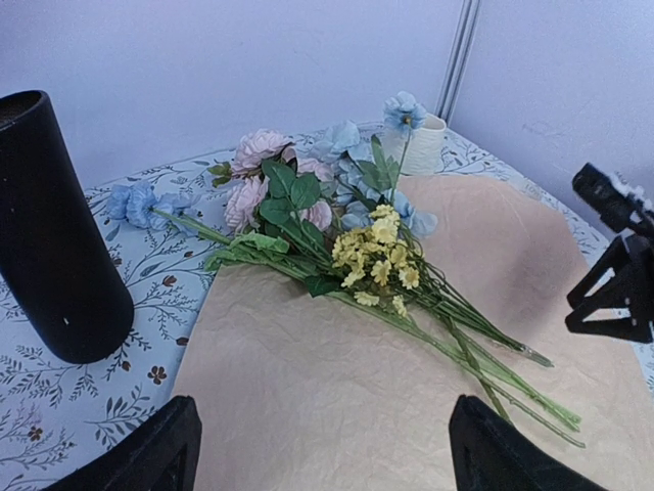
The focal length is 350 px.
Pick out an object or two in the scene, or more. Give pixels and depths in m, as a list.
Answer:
- vase [51, 235]: 0.173 m

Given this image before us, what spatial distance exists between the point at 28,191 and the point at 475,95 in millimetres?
833

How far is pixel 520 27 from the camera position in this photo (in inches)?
21.82

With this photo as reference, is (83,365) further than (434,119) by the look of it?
No

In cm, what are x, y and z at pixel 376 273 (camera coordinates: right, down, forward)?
(4.6, 2.8, 30.1)

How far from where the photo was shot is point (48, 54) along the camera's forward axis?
0.286m

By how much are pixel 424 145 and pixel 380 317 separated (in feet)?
0.987

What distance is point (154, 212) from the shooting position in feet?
1.163

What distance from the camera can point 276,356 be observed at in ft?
0.927

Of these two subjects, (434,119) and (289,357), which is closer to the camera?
(289,357)

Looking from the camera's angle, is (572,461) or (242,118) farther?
(242,118)

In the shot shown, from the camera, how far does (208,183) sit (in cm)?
46.3

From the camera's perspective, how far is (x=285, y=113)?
1.848 ft

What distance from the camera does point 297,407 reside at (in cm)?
25.3

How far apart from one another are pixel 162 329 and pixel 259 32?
1.375 feet

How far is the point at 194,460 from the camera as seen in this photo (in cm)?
8.7

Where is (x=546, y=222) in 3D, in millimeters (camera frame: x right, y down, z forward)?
(374, -32, 505)

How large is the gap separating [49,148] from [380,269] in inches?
10.52
